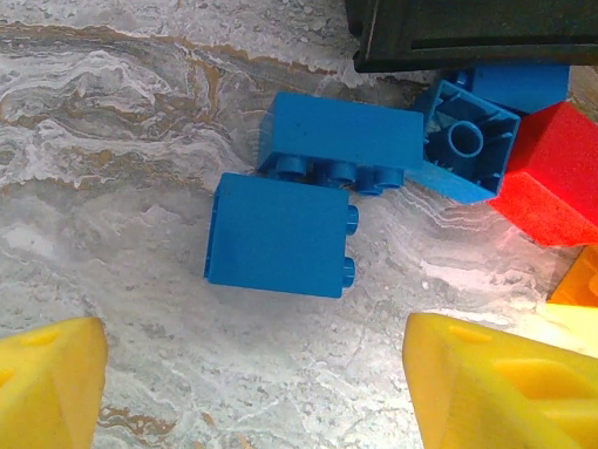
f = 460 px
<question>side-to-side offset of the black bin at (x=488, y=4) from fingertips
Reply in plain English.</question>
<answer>75 mm right, more or less.</answer>
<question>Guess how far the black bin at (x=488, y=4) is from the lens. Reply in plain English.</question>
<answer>Around 146 mm.</answer>
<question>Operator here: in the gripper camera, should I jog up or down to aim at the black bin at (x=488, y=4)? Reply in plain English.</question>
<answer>Nudge it up.</answer>
